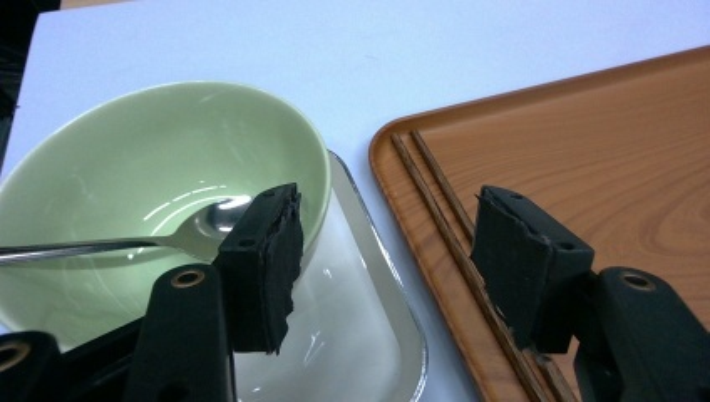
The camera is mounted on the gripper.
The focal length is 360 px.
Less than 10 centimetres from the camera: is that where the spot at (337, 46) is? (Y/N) N
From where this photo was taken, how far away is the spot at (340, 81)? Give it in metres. It's about 0.274 metres away.
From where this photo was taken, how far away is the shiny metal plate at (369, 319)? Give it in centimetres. The shiny metal plate at (369, 319) sits about 17.2 centimetres away.
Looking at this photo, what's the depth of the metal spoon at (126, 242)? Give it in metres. Around 0.146 metres.
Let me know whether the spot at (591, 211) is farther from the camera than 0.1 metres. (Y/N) Y
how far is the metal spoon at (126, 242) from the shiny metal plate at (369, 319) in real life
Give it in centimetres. Around 11.0 centimetres.
